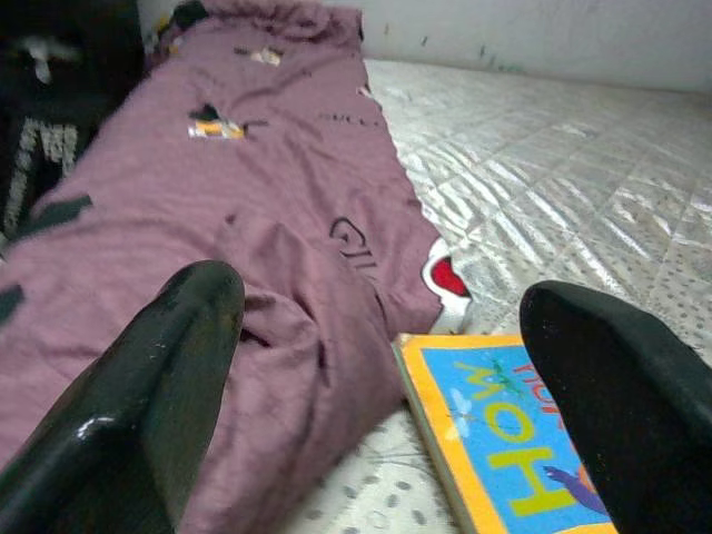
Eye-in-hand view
In this picture, how far from the camera is point (671, 169)?
(1) 384 mm
(2) 183 mm
(3) 807 mm
Answer:
3
Estimate, in the real 3D scene, the distance from point (614, 327) to point (671, 169).
(1) 918 mm
(2) 8651 mm
(3) 4096 mm
(4) 1940 mm
Answer:
1
Any idea how far point (161, 31) is from point (368, 487)?
(1) 1259 mm
(2) 2536 mm
(3) 625 mm
Answer:
1
From the camera, how far is point (313, 284)?
(1) 47 mm
(2) 82 mm
(3) 142 mm
(4) 247 mm
Answer:
4
How far is point (462, 119) from where the picture was taken?
(1) 230 mm
(2) 116 mm
(3) 457 mm
(4) 909 mm
Answer:
4
